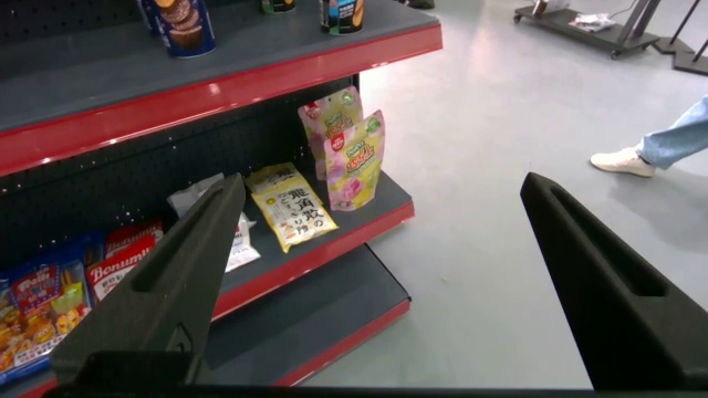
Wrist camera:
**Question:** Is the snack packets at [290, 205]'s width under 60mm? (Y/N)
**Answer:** N.

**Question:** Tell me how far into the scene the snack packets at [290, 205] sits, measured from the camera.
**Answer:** Close to 836mm.

